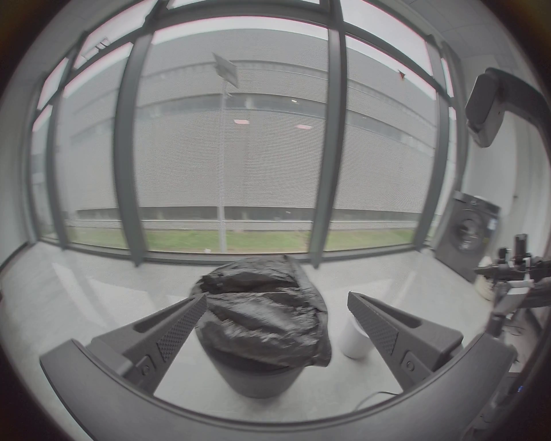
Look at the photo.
Need depth of the point at x=198, y=219 from the camera. Answer in centimetres. Tell me briefly.
Roughly 98.9 cm.
Need depth of the point at x=258, y=262 from the camera. Answer in centimetres. Tell me briefly.
Roughly 39.6 cm.
Need depth of the point at x=319, y=266 from the camera. Answer in centimetres. Tell me briefly.
Roughly 115.7 cm.
Need depth of the point at x=151, y=160 from the camera. Answer in centimetres. Tell me briefly.
Roughly 78.1 cm.
Need depth of the point at x=257, y=342 from the camera. Answer in centimetres. Tell me briefly.
Roughly 19.3 cm.
Need depth of the point at x=233, y=243 from the camera. Answer in centimetres. Tell me briefly.
Roughly 110.7 cm.
Report the depth value at the point at x=322, y=154. Answer in centimetres. Answer in a sentence.
I'd say 96.5 cm.
Calculate the distance from the point at x=322, y=154 to the point at x=151, y=160. Answer in centimetres. Answer in a sentence.
The distance is about 119.0 cm.
